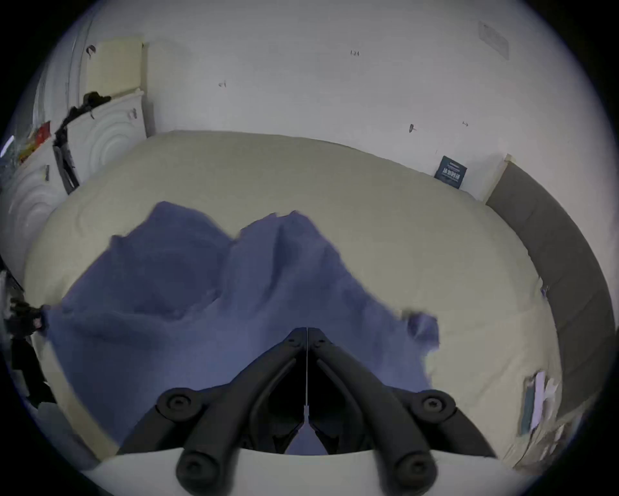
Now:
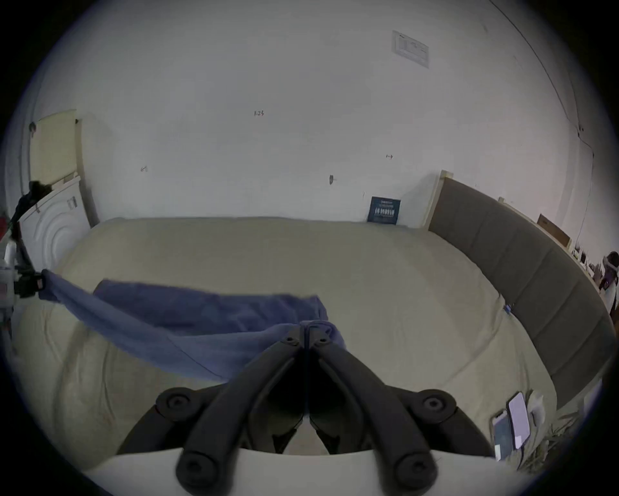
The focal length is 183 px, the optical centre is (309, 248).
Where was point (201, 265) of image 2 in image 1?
[288, 162]
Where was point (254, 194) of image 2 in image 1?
[336, 123]
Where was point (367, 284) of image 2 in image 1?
[442, 215]
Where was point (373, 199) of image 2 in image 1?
[444, 158]
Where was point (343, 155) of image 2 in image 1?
[425, 110]
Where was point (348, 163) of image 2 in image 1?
[428, 118]
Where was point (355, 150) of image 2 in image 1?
[436, 109]
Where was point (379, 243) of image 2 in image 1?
[447, 194]
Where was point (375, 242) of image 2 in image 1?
[444, 192]
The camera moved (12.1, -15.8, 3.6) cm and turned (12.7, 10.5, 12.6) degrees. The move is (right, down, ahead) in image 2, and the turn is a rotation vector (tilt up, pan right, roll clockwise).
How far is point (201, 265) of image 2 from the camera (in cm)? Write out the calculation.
In image 1: (288, 162)
Lens distortion: too large to triangulate
Depth ≈ 47.8 cm
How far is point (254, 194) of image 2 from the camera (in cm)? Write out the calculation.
In image 1: (336, 123)
Lens distortion: too large to triangulate
Depth ≈ 79.4 cm
